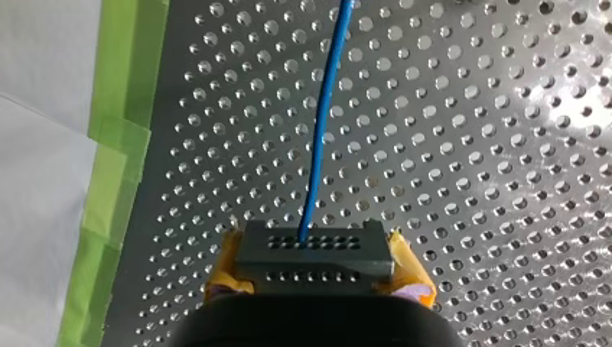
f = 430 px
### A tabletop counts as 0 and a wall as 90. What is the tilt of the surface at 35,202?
3 deg

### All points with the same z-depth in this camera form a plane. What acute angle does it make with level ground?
20 deg

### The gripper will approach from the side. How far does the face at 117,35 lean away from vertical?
90 deg

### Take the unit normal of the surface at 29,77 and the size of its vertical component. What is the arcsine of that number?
88 deg

